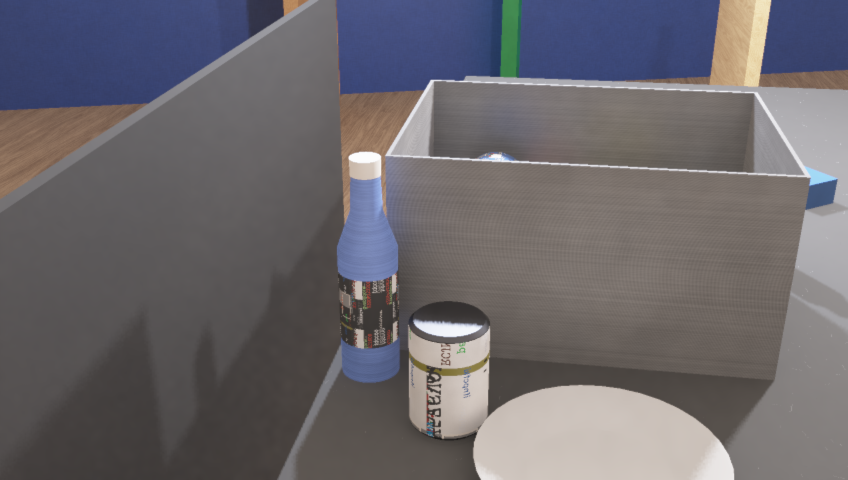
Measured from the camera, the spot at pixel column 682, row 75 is 4785 mm away.
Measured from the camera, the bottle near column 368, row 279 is 895 mm away.
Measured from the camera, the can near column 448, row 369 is 818 mm away.
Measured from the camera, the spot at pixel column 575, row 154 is 1189 mm away.
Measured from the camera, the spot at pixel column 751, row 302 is 915 mm away.
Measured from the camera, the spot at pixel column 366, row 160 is 868 mm away.
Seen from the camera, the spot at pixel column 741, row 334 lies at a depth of 931 mm.
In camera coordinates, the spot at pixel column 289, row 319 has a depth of 1871 mm.
